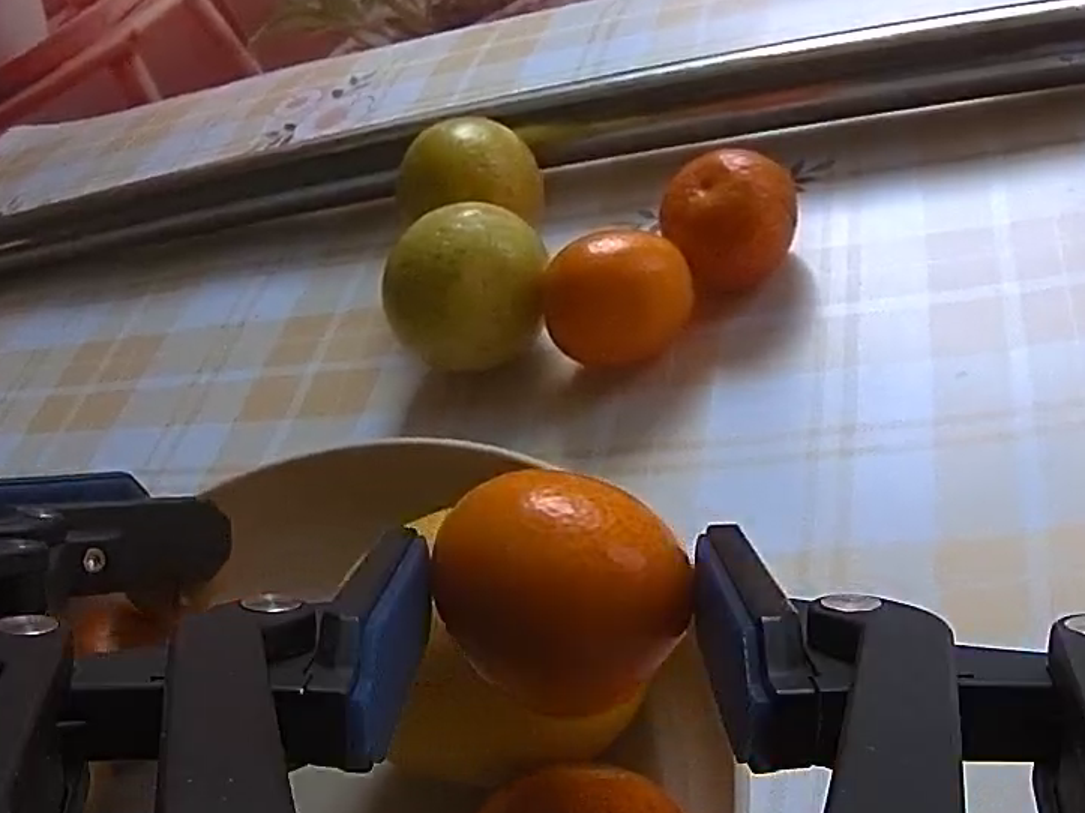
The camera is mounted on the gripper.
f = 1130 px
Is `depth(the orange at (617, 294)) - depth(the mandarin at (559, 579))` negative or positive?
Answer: positive
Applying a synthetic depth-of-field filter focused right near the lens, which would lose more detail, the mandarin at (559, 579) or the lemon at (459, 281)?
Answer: the lemon
